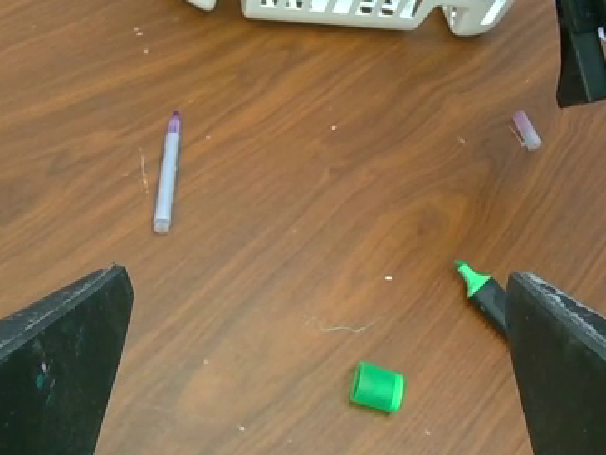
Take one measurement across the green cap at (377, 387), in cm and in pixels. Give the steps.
Real span ≈ 3.3 cm
Edges: (354, 381), (402, 394)
Span in the image = √((402 - 354)² + (394 - 381)²) = 50 px
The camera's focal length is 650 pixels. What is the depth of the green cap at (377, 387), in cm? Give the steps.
Distance = focal length · real span / span in the image = 650 · 3.3 / 50 = 42.9 cm
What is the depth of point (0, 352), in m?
0.09
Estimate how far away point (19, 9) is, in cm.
51.8
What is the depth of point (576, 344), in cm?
10.3
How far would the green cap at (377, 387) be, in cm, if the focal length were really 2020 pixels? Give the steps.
Distance = focal length · real span / span in the image = 2020 · 3.3 / 50 = 133.3 cm
